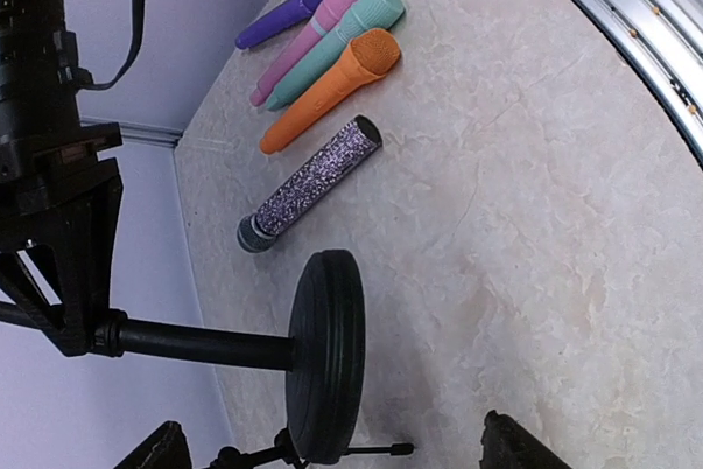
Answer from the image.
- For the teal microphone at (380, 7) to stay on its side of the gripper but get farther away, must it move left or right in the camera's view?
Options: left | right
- right
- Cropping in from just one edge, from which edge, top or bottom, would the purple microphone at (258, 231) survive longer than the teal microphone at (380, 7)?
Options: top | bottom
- top
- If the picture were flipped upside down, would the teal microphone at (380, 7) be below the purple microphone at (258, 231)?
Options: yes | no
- yes
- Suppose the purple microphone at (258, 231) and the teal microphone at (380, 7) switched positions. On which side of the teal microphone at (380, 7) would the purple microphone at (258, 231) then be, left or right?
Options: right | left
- right
